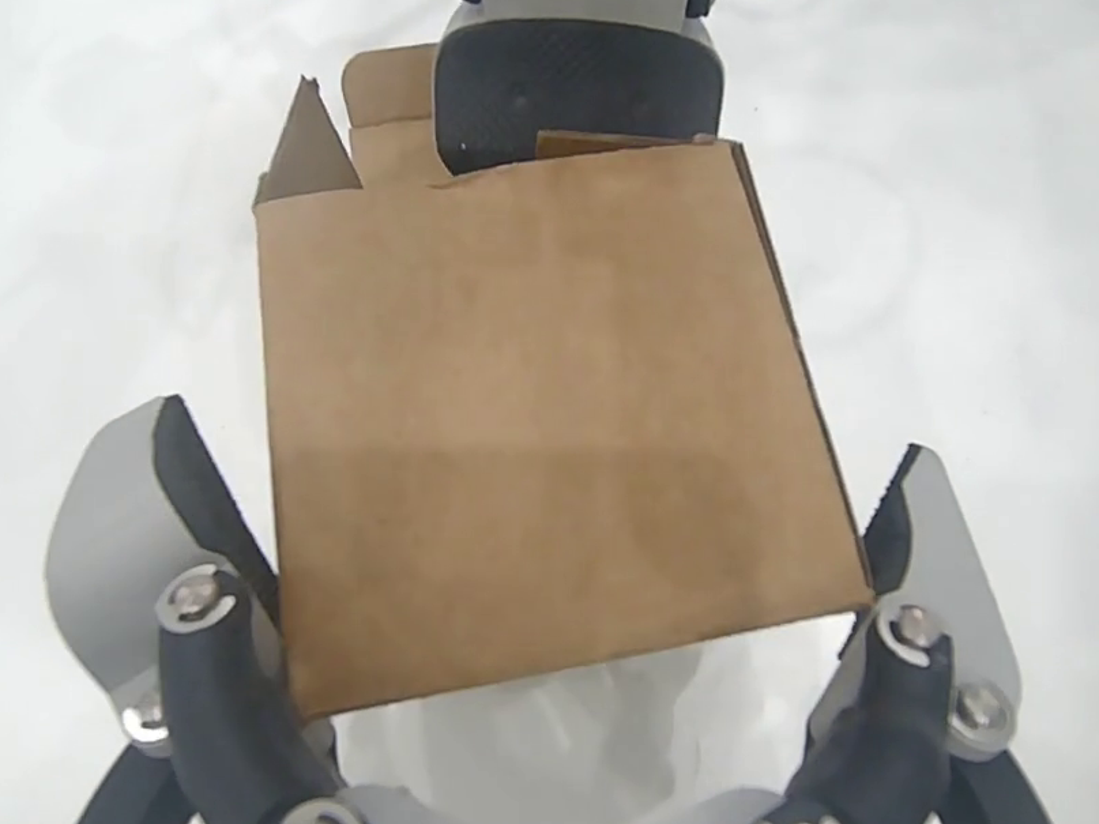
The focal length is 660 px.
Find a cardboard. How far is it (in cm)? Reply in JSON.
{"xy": [548, 439], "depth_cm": 9.5}
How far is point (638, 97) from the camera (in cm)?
13.2
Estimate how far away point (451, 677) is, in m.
0.089
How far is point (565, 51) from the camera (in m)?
0.127
